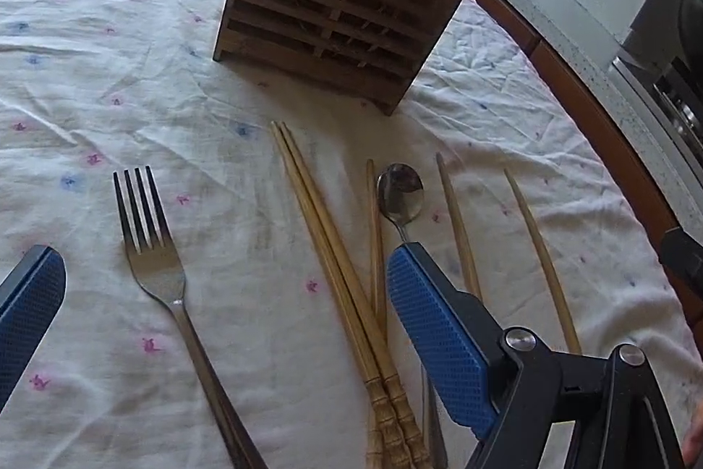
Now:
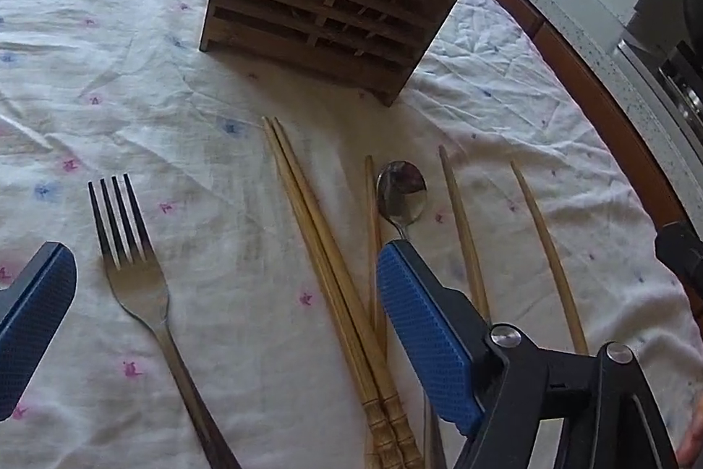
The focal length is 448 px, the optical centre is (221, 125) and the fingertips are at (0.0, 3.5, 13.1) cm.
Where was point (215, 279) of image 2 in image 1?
[228, 266]
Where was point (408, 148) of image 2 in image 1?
[407, 153]
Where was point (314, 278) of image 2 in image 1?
[320, 267]
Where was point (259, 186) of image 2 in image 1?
[269, 184]
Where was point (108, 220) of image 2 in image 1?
[131, 208]
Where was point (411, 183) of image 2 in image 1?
[410, 183]
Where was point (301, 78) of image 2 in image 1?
[308, 88]
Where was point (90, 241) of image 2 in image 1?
[112, 227]
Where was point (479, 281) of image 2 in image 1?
[473, 276]
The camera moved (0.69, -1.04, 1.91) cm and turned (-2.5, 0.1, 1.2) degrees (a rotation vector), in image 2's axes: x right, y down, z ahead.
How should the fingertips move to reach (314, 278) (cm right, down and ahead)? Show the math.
Match in image 1: (320, 267)
Lens distortion: small
Without the rotation = (320, 267) rotated by (2.5, -0.1, -1.2) degrees = (321, 244)
Shift in y = 244 − 278 = -34 px
Pixels from centre = 244 − 125 = 119 px
Depth = (focal length × move down − pixels from centre × move ahead) / shift = (448 × (-1.04) − 119 × 1.91) / (-34) = (-465.92 − 227.29) / (-34) = -693.21 / (-34) = 20.4 cm
Right of the camera ≈ 4.5 cm
Down from the camera ≈ 7.4 cm
Offset = (right, down, depth) − fingertips = (4.5, 7.4, 20.4) − (0.0, 3.5, 13.1) = (4.5, 3.9, 7.3) cm
Between the fingers? no
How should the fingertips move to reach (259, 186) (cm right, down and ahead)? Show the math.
Match in image 1: (269, 184)
Lens distortion: small
Without the rotation = (269, 184) rotated by (2.5, -0.1, -1.2) degrees = (269, 163)
Shift in y = 163 − 186 = -23 px
Pixels from centre = 163 − 125 = 38 px
Depth = (focal length × move down − pixels from centre × move ahead) / shift = (448 × (-1.04) − 38 × 1.91) / (-23) = (-465.92 − 72.58) / (-23) = -538.5 / (-23) = 23.4 cm
Right of the camera = (x − centre x) × depth / focal length = (259 − 221) × 23.4 / 448 = 2.0 cm
Down from the camera = (y − centre y) × depth / focal length = (186 − 125) × 23.4 / 448 = 3.2 cm
Offset = (right, down, depth) − fingertips = (2.0, 3.2, 23.4) − (0.0, 3.5, 13.1) = (2.0, -0.3, 10.3) cm
Between the fingers? no
